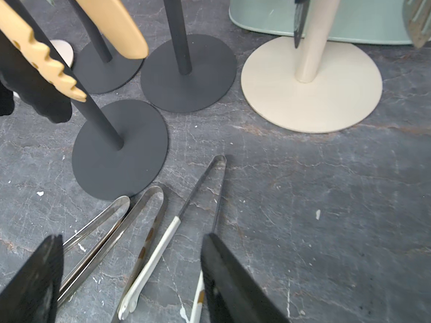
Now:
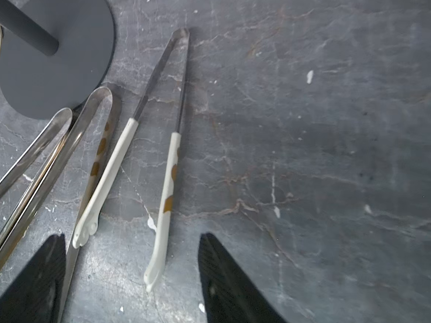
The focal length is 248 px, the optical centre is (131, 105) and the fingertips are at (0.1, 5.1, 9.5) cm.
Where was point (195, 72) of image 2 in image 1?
[228, 189]
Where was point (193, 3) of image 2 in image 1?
[230, 136]
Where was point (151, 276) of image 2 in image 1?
out of view
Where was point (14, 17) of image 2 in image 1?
[95, 114]
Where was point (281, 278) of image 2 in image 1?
out of view
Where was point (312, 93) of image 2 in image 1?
[320, 228]
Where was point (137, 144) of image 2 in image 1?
[177, 239]
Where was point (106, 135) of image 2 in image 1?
[154, 226]
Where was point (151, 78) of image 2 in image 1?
[194, 187]
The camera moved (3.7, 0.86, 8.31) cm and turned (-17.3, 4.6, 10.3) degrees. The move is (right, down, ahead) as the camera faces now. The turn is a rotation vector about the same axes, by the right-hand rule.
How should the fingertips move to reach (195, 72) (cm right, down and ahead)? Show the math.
Same point in image 1: (228, 189)
Lens distortion: small, but non-square pixels can throw off triangulation
Depth ≈ 20.2 cm
Right of the camera ≈ 5.2 cm
Down from the camera ≈ -2.5 cm
From the fingertips = (right, down, depth) − fingertips = (5.2, -2.5, 20.2) − (0.1, 5.1, 9.5) = (5.1, -7.6, 10.7) cm
Between the fingers? no
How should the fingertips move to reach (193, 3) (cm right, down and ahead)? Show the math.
Same point in image 1: (230, 136)
Lens distortion: small, but non-square pixels can throw off triangulation
Depth ≈ 21.6 cm
Right of the camera ≈ 5.5 cm
Down from the camera ≈ -8.3 cm
From the fingertips = (right, down, depth) − fingertips = (5.5, -8.3, 21.6) − (0.1, 5.1, 9.5) = (5.4, -13.4, 12.1) cm
Between the fingers? no
